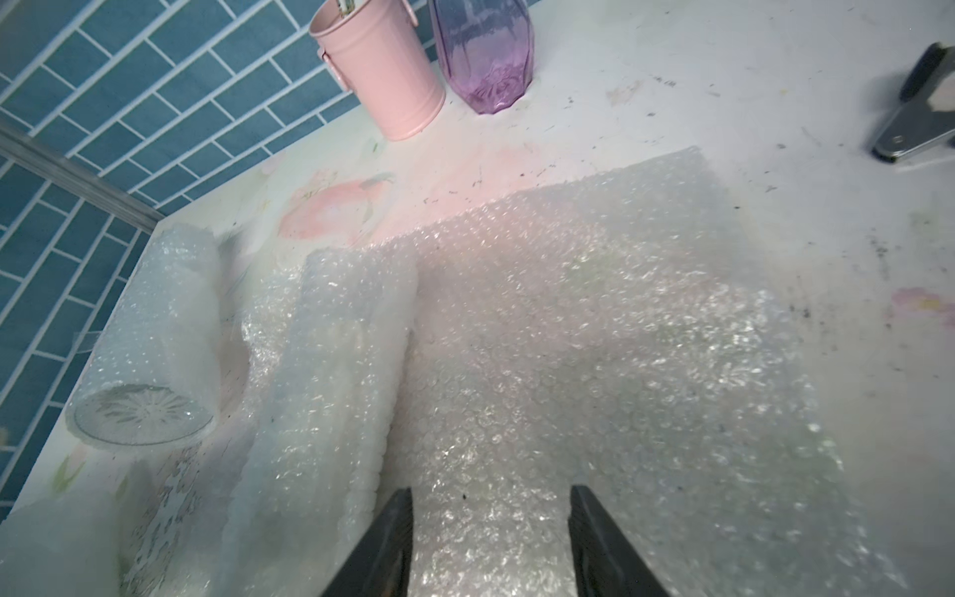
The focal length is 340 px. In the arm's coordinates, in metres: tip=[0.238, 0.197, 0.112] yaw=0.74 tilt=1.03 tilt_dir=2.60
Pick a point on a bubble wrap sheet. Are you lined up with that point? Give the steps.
Bubble wrap sheet: at (602, 363)
Spot straight below the gripper: (566, 504)
Gap right in the image: about 0.029 m
Gap up in the image: about 0.069 m
Image right, in the arm's axes = (cos(yaw), sin(yaw)) = (cos(0.74), sin(0.74)) = (0.738, 0.674)
Image up, in the arm's axes = (-sin(yaw), cos(yaw)) = (-0.674, 0.738)
Move = gap right * image right + gap up * image up = 0.029 * (0.738, 0.674) + 0.069 * (-0.674, 0.738) = (-0.025, 0.070) m
Target = tip + move = (0.238, 0.197) + (-0.025, 0.070) = (0.213, 0.267) m
Distance to move = sqrt((-0.025)^2 + 0.070^2) = 0.074 m
Lined up (within 0.02 m)? 0.074 >= 0.02, so no
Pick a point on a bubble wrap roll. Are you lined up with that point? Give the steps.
Bubble wrap roll: at (303, 496)
Spot straight below the gripper: (566, 504)
Gap right in the image: about -0.121 m
Gap up in the image: about 0.002 m
Image right, in the arm's axes = (cos(yaw), sin(yaw)) = (cos(0.74), sin(0.74)) = (0.738, 0.674)
Image up, in the arm's axes = (-sin(yaw), cos(yaw)) = (-0.674, 0.738)
Move = gap right * image right + gap up * image up = -0.121 * (0.738, 0.674) + 0.002 * (-0.674, 0.738) = (-0.091, -0.080) m
Target = tip + move = (0.238, 0.197) + (-0.091, -0.080) = (0.147, 0.117) m
Distance to move = sqrt((-0.091)^2 + (-0.080)^2) = 0.121 m
Lined up (within 0.02 m)? 0.121 >= 0.02, so no
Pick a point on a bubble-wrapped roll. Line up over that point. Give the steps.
Bubble-wrapped roll: at (144, 401)
Spot straight below the gripper: (566, 504)
Gap right in the image: about -0.333 m
Gap up in the image: about 0.068 m
Image right, in the arm's axes = (cos(yaw), sin(yaw)) = (cos(0.74), sin(0.74)) = (0.738, 0.674)
Image up, in the arm's axes = (-sin(yaw), cos(yaw)) = (-0.674, 0.738)
Move = gap right * image right + gap up * image up = -0.333 * (0.738, 0.674) + 0.068 * (-0.674, 0.738) = (-0.292, -0.174) m
Target = tip + move = (0.238, 0.197) + (-0.292, -0.174) = (-0.054, 0.023) m
Distance to move = sqrt((-0.292)^2 + (-0.174)^2) = 0.340 m
Lined up already (within 0.02 m)? 0.340 >= 0.02, so no
